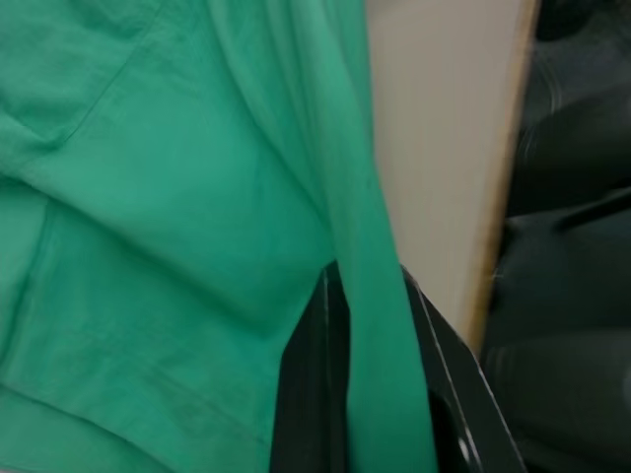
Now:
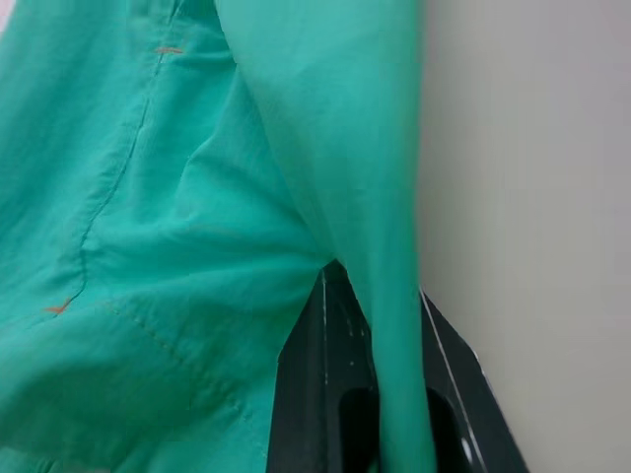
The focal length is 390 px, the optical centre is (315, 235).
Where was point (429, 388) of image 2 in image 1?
on the gripper
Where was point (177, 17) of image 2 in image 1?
out of view
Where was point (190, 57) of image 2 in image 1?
out of view
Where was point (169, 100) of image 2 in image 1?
out of view
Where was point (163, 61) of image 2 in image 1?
out of view
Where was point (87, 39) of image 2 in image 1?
out of view
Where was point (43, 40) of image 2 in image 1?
out of view
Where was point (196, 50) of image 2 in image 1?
out of view
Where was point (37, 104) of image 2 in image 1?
out of view
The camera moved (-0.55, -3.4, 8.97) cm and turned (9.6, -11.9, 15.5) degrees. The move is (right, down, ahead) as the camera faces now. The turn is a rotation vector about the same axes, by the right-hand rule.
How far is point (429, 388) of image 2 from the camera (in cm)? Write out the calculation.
Match in image 1: it moves with the camera, so can't triangulate
Estimated depth ≈ 5.9 cm
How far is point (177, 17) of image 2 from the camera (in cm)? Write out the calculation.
Match in image 1: out of view, so can't triangulate
Estimated depth ≈ 13.1 cm
